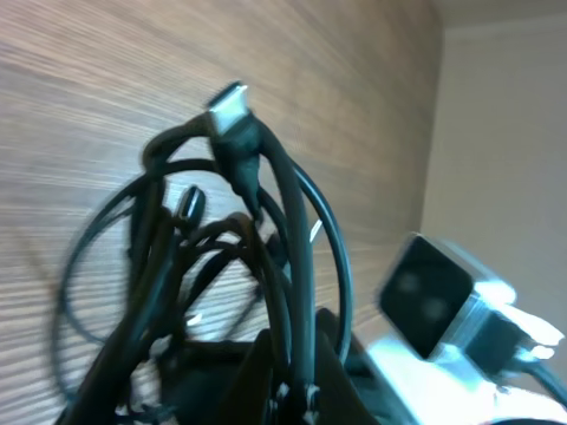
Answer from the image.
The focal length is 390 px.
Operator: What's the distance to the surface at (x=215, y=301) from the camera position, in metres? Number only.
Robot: 0.370
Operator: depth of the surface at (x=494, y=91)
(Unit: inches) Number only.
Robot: 32.6
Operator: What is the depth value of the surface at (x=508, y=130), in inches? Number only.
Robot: 31.9
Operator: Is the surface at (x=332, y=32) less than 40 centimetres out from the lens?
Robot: No
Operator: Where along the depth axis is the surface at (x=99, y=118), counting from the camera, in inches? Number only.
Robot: 10.3
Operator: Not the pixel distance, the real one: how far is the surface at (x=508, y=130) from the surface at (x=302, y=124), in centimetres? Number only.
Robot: 58.9
